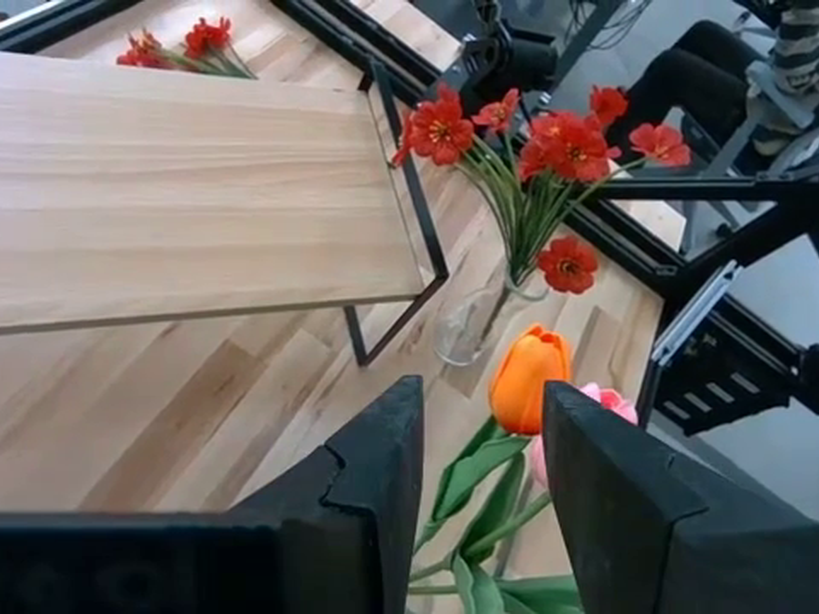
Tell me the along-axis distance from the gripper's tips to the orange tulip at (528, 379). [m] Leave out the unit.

0.105

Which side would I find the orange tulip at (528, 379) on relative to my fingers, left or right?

right

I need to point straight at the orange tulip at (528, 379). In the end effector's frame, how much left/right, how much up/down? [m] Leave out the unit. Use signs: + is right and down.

(0.025, 0.047)

